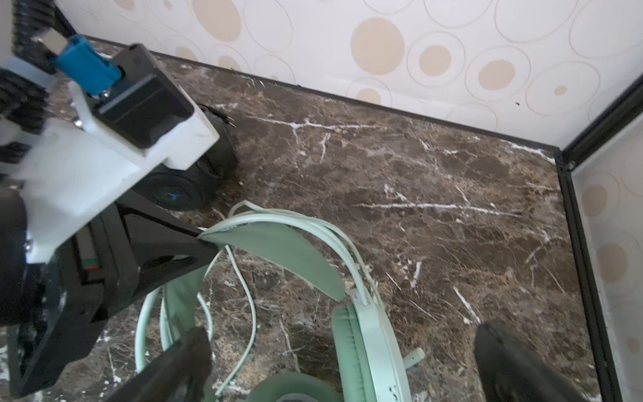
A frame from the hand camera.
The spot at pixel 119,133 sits 12.3 cm from the camera.
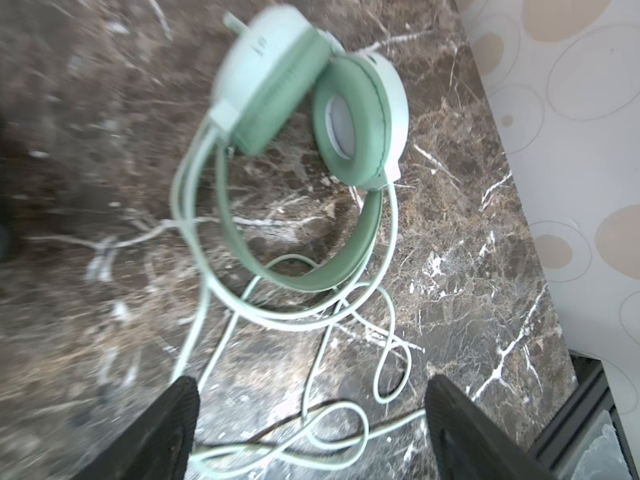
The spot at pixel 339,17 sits 31.7 cm from the camera.
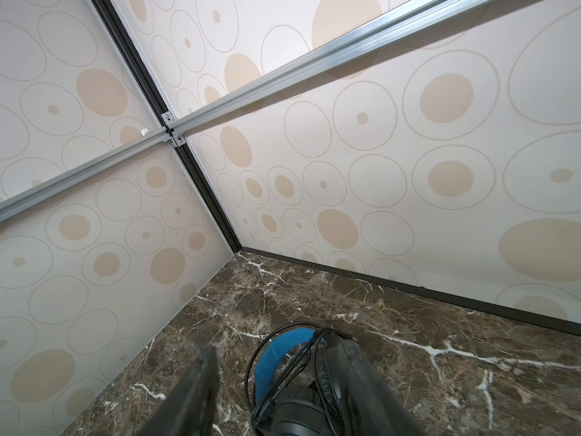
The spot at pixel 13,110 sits 47.2 cm from the camera.
